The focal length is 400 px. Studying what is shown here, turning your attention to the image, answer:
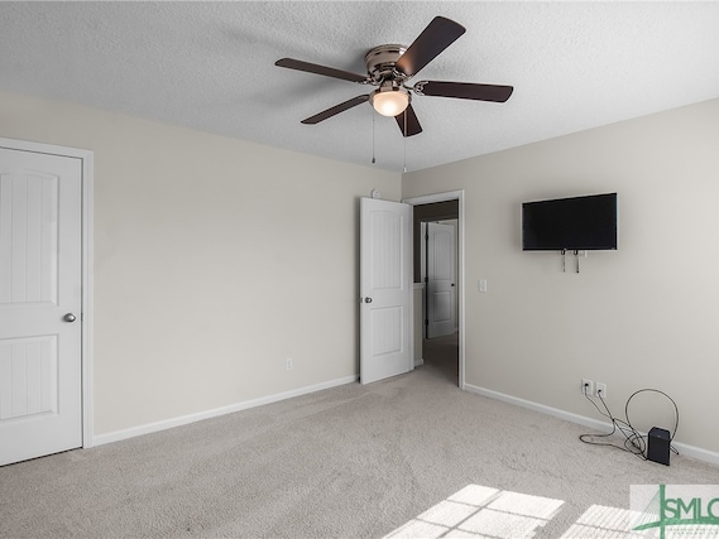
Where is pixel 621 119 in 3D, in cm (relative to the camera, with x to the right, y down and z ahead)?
(194, -112, 297)

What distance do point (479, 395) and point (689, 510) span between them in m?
1.89

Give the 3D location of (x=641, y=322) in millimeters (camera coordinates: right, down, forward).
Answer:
(2070, 390, 2942)

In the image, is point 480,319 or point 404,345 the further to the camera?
point 404,345

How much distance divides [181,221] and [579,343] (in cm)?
339

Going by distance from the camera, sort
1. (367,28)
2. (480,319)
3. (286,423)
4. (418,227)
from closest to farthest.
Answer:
1. (367,28)
2. (286,423)
3. (480,319)
4. (418,227)

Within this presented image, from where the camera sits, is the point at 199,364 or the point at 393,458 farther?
the point at 199,364

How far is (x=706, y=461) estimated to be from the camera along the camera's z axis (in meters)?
2.65

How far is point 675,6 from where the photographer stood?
5.59 ft

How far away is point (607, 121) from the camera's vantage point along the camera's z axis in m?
3.03

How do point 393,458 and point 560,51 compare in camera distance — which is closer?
point 560,51

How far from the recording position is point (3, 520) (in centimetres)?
199

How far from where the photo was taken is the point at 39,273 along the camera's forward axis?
261 cm

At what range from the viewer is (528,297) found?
3588 millimetres

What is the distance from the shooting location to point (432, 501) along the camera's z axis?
2.18 m

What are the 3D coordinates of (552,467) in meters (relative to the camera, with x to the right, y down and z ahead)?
(1.23, 1.26, 2.54)

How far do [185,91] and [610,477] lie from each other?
3.56 meters

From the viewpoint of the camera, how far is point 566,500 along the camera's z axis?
7.19 feet

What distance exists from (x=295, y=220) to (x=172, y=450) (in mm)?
2170

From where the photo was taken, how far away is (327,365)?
415 cm

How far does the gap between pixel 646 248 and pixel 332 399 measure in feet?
9.39

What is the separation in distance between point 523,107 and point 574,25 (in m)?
0.95

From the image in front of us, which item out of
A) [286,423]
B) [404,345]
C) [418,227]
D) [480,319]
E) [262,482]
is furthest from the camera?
[418,227]
